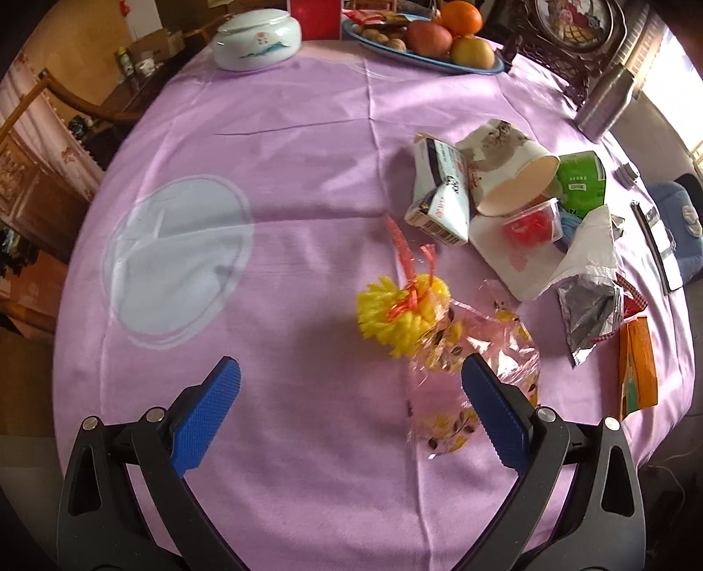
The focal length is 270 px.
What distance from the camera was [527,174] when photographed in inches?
6.74

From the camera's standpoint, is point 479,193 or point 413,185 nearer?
point 479,193

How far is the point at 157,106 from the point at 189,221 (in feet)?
0.840

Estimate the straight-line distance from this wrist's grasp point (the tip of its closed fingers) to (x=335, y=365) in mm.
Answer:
38

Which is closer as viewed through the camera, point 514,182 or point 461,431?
point 461,431

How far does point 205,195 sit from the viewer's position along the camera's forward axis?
20.3 cm

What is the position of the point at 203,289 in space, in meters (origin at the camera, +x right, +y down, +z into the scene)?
(-0.107, 0.006, 0.174)

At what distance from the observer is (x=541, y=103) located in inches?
12.70

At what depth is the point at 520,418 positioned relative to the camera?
0.062 m

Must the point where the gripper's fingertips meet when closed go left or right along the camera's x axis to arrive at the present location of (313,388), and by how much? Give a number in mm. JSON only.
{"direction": "left", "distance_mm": 24}

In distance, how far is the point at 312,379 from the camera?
0.159 metres

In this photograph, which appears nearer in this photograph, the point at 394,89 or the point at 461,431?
the point at 461,431

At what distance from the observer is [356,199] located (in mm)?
206

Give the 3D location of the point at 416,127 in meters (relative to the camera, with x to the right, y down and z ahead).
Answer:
(0.067, -0.162, 0.246)

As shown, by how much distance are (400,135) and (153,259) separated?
25.4 centimetres

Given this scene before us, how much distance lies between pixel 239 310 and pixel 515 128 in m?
0.275

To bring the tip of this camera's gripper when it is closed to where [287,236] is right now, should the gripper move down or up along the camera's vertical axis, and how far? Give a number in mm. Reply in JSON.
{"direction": "up", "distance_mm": 67}

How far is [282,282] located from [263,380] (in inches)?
2.62

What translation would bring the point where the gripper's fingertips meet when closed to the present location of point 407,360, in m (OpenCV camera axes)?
(0.035, 0.016, 0.035)

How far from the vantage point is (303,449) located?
0.142 m

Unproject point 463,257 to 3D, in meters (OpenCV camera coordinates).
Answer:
(0.085, -0.018, 0.194)

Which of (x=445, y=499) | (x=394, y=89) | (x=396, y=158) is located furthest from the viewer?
(x=394, y=89)

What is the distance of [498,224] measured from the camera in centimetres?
20.5

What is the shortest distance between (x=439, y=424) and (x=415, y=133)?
0.259 meters

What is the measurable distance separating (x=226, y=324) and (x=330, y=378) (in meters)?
0.078

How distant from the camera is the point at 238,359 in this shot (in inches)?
6.29

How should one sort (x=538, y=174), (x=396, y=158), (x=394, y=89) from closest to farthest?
(x=538, y=174)
(x=396, y=158)
(x=394, y=89)
